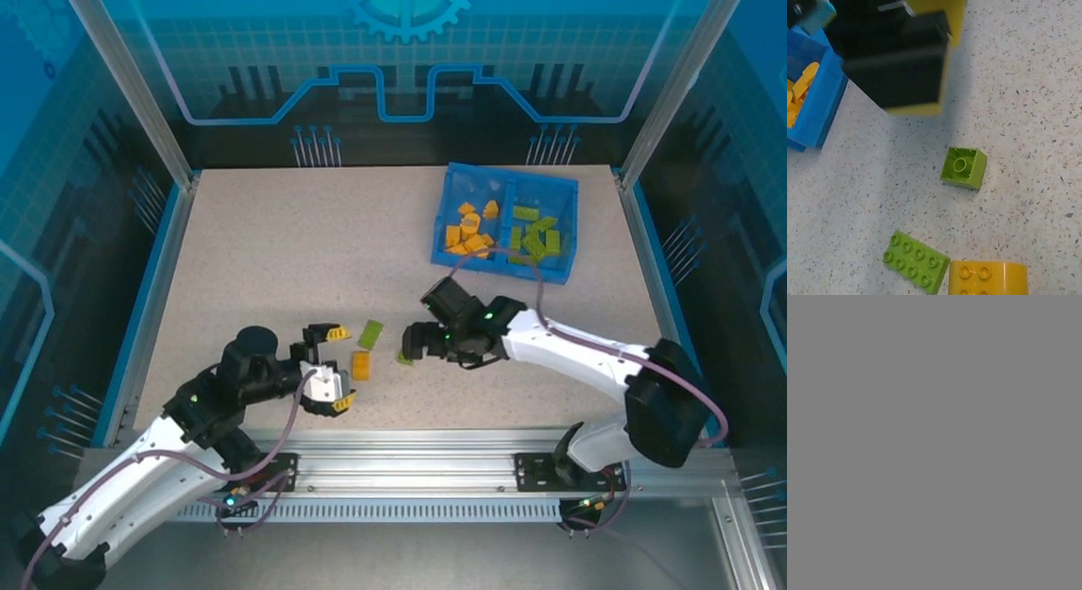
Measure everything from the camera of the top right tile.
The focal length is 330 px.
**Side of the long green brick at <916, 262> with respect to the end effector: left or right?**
left

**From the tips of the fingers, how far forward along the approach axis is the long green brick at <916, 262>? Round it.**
0.13 m

